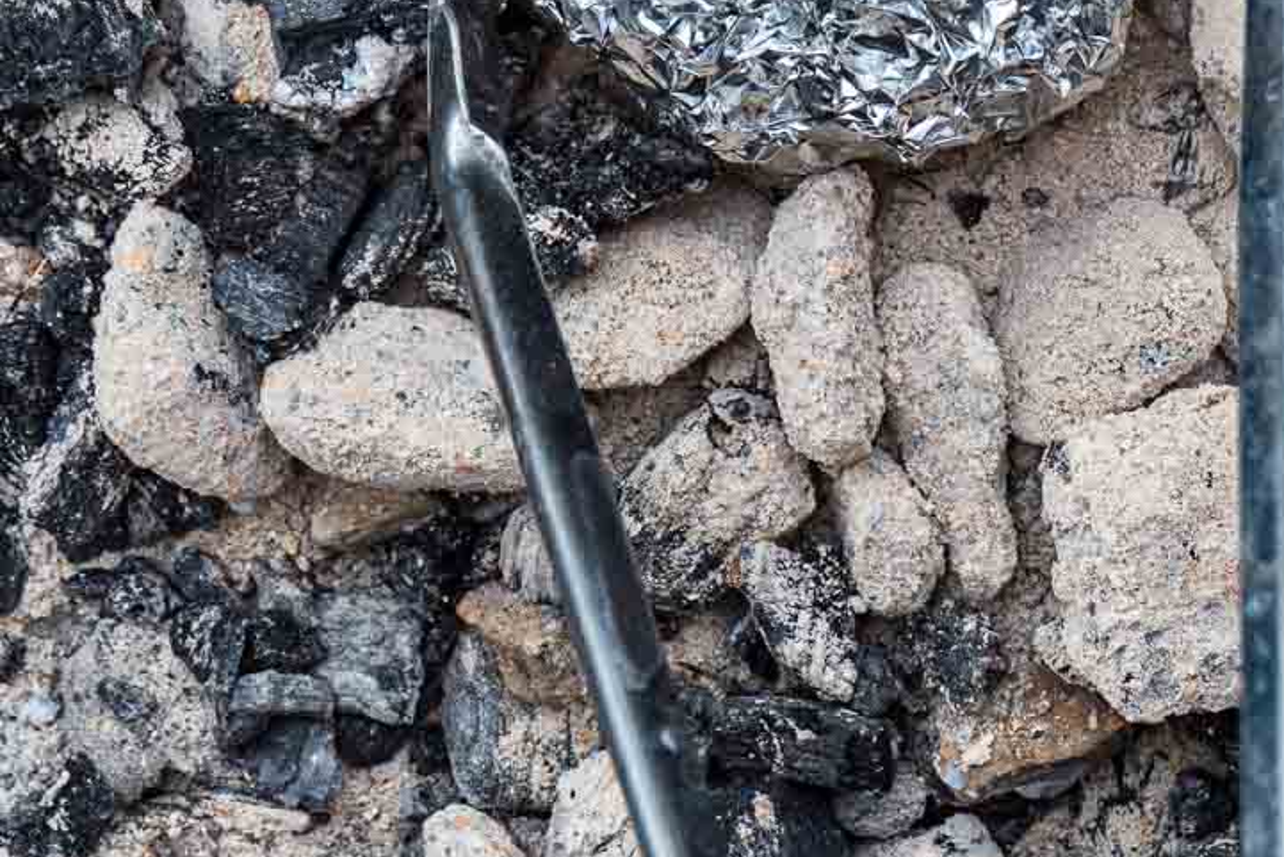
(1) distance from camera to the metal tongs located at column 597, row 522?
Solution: Roughly 533 millimeters from the viewpoint.
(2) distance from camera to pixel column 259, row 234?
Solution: Roughly 629 millimeters from the viewpoint.
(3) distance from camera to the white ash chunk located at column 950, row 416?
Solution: Roughly 616 millimeters from the viewpoint.
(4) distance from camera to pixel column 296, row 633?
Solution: Roughly 639 millimeters from the viewpoint.
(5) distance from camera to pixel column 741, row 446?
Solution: Roughly 618 millimeters from the viewpoint.
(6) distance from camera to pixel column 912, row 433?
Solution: Roughly 618 millimeters from the viewpoint.
